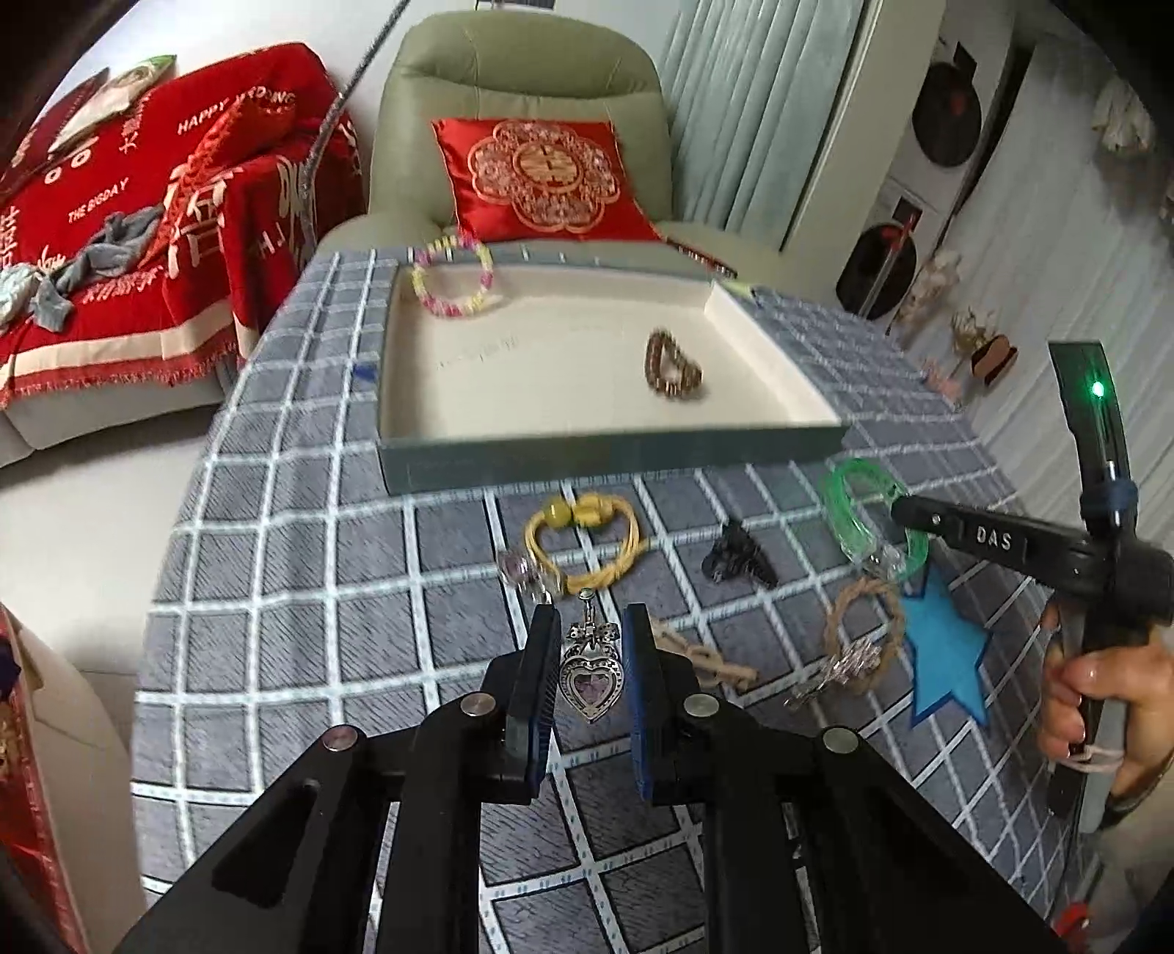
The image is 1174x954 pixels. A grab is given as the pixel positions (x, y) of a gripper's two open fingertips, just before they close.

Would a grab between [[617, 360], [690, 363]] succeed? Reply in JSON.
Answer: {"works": true}

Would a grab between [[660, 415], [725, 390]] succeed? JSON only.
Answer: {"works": false, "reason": "misses"}

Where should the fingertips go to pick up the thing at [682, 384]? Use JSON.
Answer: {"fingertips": [[619, 371], [715, 379]]}

